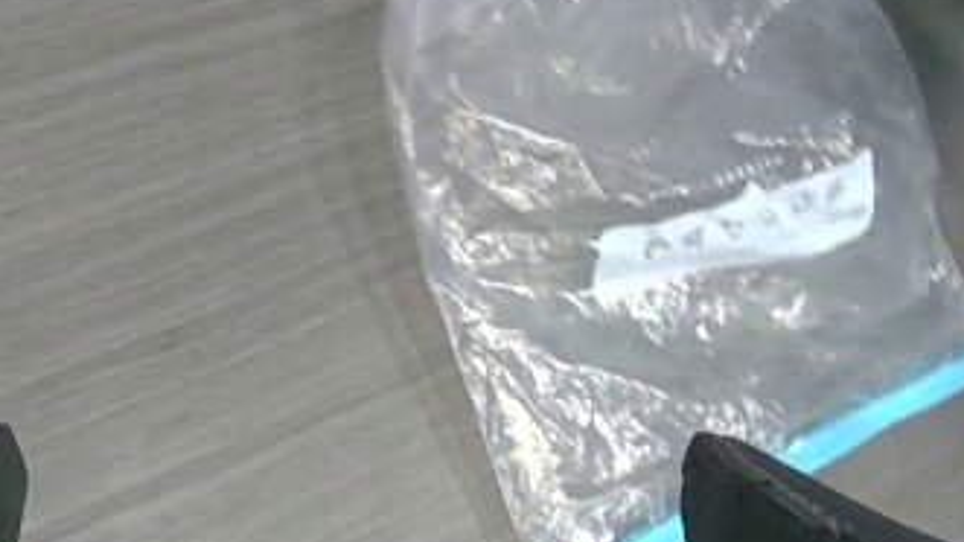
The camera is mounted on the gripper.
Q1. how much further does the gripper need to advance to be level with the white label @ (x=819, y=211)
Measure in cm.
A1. 23.5 cm

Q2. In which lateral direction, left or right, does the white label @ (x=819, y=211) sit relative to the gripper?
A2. right

